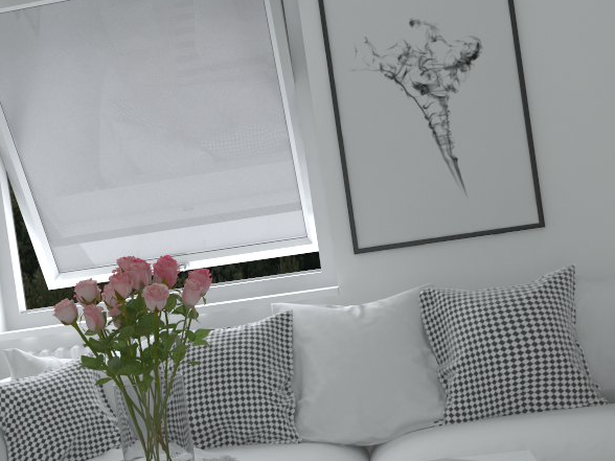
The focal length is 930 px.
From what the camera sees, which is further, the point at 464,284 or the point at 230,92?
the point at 230,92

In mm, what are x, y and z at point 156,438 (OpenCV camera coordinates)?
(-339, 467, 2045)

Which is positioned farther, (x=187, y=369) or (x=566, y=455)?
(x=187, y=369)

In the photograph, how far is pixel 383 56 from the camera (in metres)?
3.62

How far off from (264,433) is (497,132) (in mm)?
1451

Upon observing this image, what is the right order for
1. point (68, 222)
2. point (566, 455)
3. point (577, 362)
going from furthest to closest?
point (68, 222), point (577, 362), point (566, 455)

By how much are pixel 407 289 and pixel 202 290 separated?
158 cm

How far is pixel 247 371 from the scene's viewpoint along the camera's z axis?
3.11 m

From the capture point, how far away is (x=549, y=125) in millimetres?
3580

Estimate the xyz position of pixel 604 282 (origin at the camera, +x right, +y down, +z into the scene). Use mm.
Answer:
(988, 177, 3173)

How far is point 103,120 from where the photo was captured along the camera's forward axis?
388cm

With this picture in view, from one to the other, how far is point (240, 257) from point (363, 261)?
0.76m

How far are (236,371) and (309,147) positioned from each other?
3.53 ft

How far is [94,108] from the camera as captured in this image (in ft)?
12.7

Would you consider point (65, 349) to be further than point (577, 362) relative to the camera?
Yes

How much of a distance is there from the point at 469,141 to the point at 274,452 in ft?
4.73

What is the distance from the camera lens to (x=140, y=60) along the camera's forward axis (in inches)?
148

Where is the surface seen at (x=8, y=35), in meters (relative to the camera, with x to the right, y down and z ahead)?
(-1.20, -0.79, 3.70)

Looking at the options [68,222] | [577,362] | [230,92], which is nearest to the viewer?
[577,362]

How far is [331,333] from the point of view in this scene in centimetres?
316

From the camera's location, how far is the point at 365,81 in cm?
362

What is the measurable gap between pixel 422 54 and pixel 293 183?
31.6 inches

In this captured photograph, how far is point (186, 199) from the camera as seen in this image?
407cm
